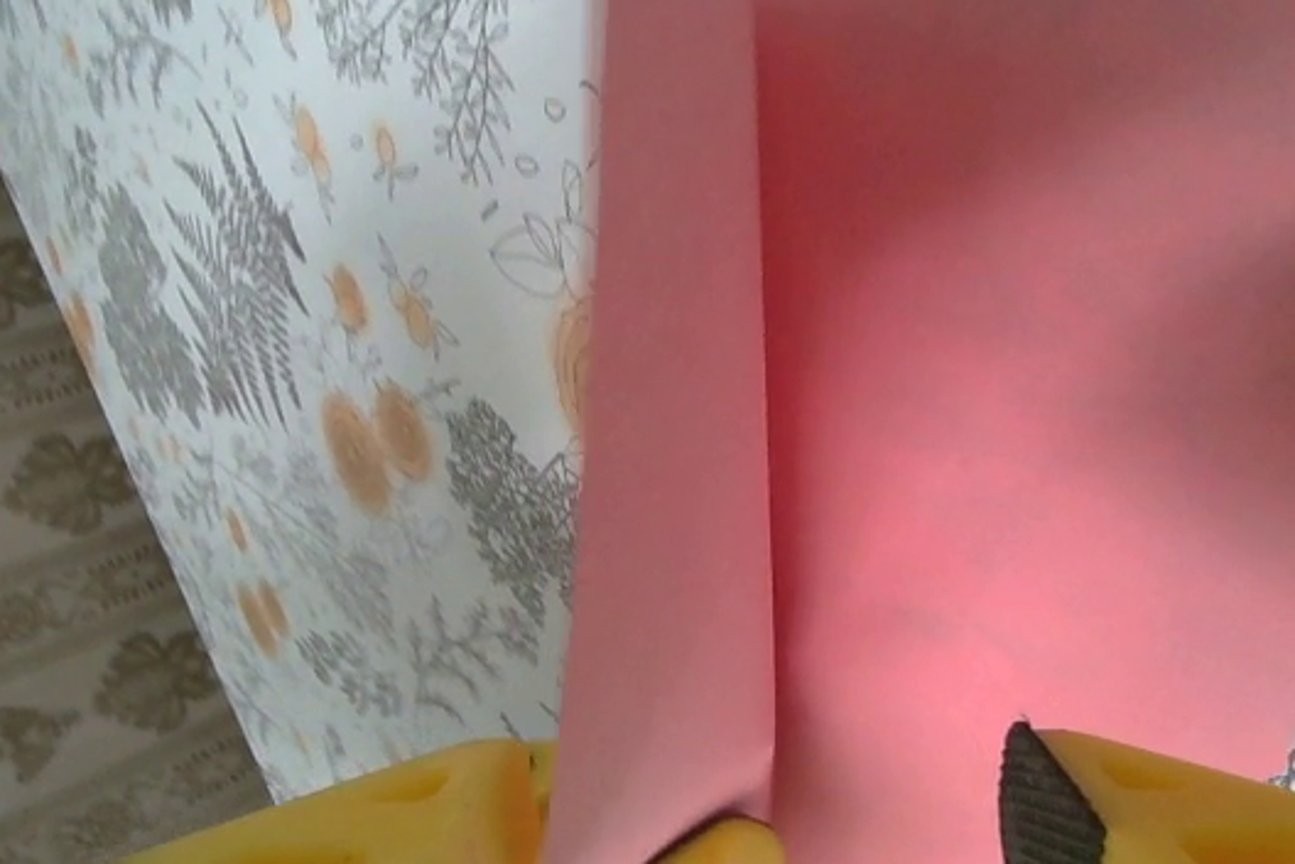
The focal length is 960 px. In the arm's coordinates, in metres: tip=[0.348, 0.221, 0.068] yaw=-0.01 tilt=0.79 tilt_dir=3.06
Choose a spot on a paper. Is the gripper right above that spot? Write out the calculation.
Paper: pixel (1075, 185)
Spot straight below the gripper: (1062, 559)
Error right in the image ~ -0.002 m
Error up in the image ~ 0.050 m
Image right, in the arm's axes = (cos(yaw), sin(yaw)) = (cos(-0.01), sin(-0.01)) = (1.000, -0.010)
Image up, in the arm's axes = (-sin(yaw), cos(yaw)) = (0.010, 1.000)
Move = error right * image right + error up * image up = -0.002 * (1.000, -0.010) + 0.050 * (0.010, 1.000) = (-0.002, 0.050) m
New position = tip + move = (0.348, 0.221) + (-0.002, 0.050) = (0.346, 0.271) m
Length of the move = sqrt((-0.002)**2 + 0.050**2) = 0.050 m
Lined up (within 0.02 m)? 0.050 >= 0.02, so no
